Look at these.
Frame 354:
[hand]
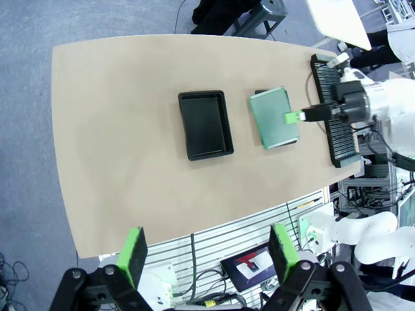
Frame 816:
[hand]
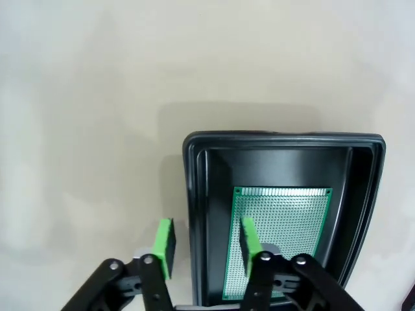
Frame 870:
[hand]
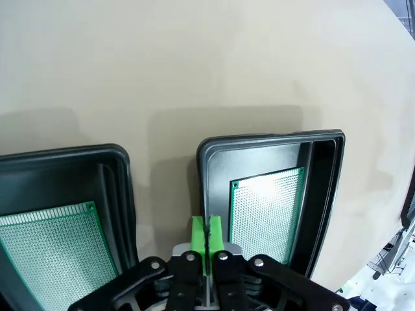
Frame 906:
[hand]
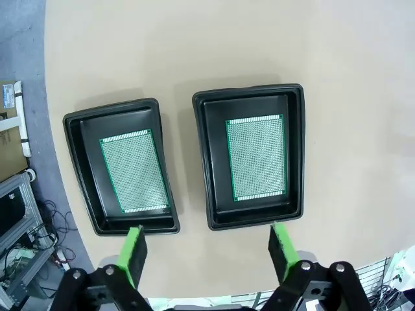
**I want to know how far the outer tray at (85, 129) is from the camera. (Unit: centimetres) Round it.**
Looks like 30 cm.

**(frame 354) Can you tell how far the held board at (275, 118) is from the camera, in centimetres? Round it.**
Approximately 74 cm.

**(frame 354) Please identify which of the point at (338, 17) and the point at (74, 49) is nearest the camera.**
Looks like the point at (74, 49).

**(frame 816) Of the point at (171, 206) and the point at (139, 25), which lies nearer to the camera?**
The point at (139, 25) is closer to the camera.

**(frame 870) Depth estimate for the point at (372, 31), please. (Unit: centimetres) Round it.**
Maybe 23 cm.

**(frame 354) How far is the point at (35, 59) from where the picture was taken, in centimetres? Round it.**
Depth: 116 cm.

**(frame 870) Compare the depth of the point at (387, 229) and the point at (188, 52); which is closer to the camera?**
It looks like the point at (188, 52) is nearer.

